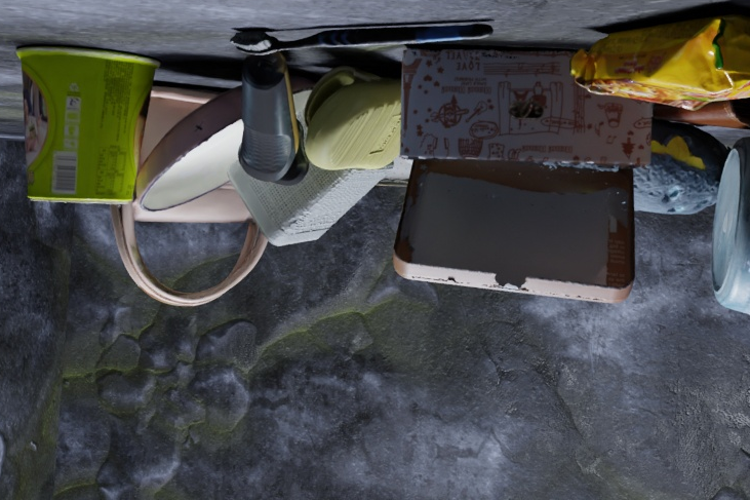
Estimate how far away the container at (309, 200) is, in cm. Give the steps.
Opposite edges: (229, 172), (387, 175)
Physical size across the view: about 14.7 cm
Size in the image = sqrt((387 - 229)^2 + (175 - 172)^2) = 158 px
Focal length: about 940 px
Distance from the camera = focal length * physical size / size in the image = 940 * 14.7 / 158 = 87.5 cm
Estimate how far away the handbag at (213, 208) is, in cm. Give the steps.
Opposite edges: (187, 90), (187, 307)
Physical size across the view: about 23.4 cm
Size in the image = 307 - 90 = 217 px
Distance from the camera = focal length * physical size / size in the image = 940 * 23.4 / 217 = 101.4 cm
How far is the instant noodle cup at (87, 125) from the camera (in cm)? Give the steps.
Opposite edges: (87, 48), (87, 203)
Physical size across the view: about 12.8 cm
Size in the image = 203 - 48 = 155 px
Distance from the camera = focal length * physical size / size in the image = 940 * 12.8 / 155 = 77.6 cm
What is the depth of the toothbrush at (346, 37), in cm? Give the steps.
Opposite edges: (231, 42), (492, 32)
Physical size across the view: about 16.1 cm
Size in the image = sqrt((492 - 231)^2 + (42 - 32)^2) = 261 px
Distance from the camera = focal length * physical size / size in the image = 940 * 16.1 / 261 = 58.0 cm
